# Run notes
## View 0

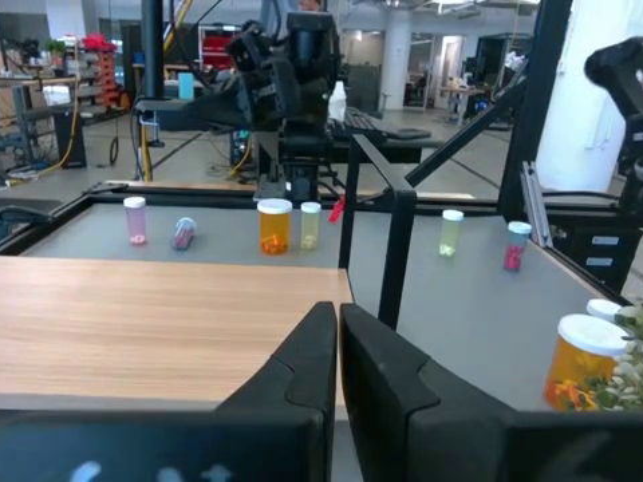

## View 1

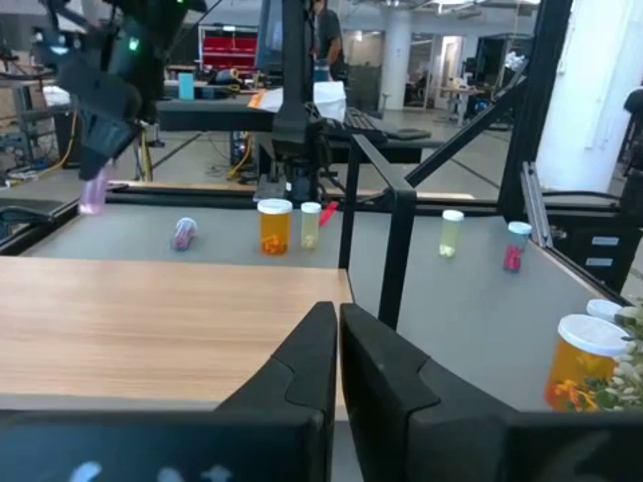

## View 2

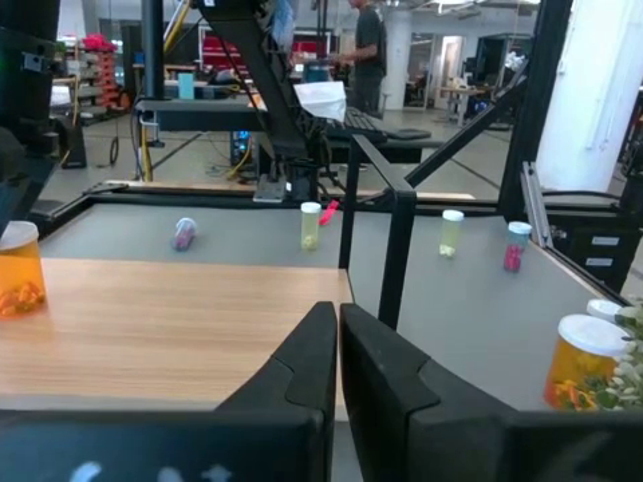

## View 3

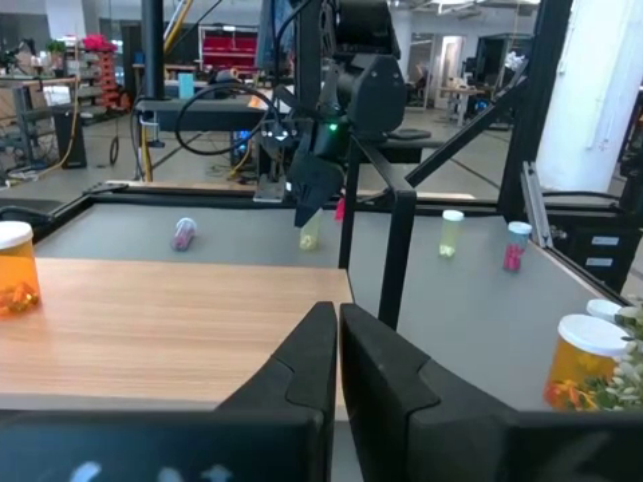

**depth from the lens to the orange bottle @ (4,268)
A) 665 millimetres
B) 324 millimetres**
B

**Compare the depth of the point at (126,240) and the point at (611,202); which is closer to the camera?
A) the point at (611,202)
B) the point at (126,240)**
B

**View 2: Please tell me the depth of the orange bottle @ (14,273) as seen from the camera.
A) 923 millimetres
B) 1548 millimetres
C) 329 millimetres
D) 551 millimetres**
C

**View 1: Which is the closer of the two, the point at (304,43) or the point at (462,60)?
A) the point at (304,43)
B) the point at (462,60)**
A

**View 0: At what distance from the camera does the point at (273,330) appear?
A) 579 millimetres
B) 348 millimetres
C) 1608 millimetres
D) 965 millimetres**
B

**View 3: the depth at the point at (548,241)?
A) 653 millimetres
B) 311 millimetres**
A

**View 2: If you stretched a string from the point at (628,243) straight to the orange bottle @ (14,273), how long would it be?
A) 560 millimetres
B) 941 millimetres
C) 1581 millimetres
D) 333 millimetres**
B

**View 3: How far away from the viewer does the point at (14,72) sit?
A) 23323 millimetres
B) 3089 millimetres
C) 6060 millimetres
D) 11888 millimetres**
B

